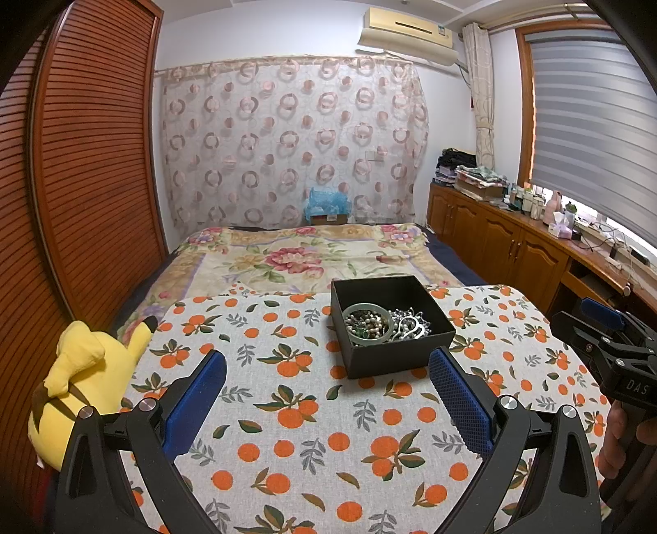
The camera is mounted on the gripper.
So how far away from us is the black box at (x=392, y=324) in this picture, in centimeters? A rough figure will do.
about 32 centimeters
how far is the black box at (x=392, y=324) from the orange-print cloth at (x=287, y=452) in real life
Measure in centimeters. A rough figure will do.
about 20 centimeters
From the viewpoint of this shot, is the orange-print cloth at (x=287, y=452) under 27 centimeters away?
yes
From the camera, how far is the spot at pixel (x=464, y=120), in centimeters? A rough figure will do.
about 181 centimeters
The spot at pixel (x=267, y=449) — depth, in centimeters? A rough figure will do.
about 20 centimeters
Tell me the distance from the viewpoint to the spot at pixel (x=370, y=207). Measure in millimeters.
about 2167 millimeters
